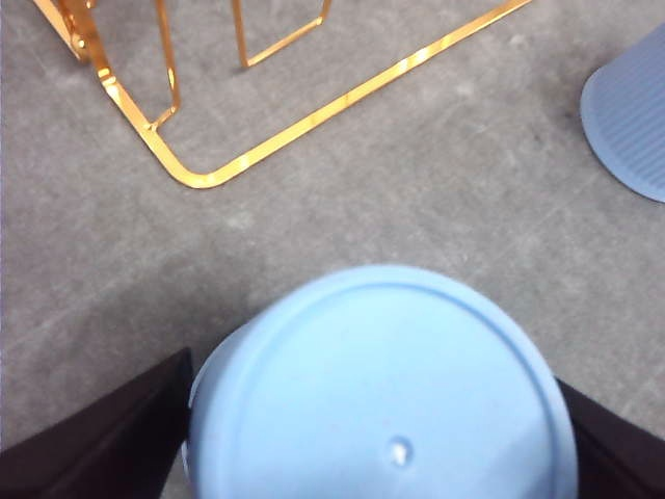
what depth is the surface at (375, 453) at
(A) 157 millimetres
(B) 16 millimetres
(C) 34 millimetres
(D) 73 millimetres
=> (D) 73 millimetres
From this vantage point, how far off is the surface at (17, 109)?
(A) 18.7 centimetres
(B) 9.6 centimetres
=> (A) 18.7 centimetres
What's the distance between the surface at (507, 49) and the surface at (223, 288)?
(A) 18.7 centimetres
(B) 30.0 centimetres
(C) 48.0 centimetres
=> (A) 18.7 centimetres
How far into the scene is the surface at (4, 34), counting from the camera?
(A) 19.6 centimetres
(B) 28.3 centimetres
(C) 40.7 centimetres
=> (A) 19.6 centimetres
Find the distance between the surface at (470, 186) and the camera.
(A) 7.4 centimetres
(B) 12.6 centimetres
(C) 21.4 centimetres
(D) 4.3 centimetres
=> (C) 21.4 centimetres
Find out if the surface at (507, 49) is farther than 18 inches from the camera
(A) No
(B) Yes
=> (A) No
